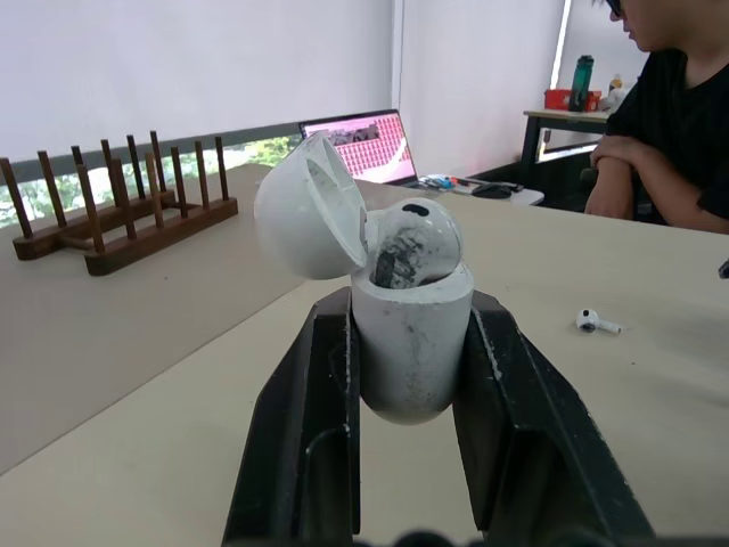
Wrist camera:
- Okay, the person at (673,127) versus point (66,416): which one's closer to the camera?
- point (66,416)
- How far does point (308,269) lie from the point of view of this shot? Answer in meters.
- 0.072 m
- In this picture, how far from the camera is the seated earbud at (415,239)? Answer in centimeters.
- 7.3 cm
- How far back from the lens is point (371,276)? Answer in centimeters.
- 7.4 cm
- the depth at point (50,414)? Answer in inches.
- 9.1 in
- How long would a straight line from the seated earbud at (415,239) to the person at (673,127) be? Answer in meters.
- 1.027 m
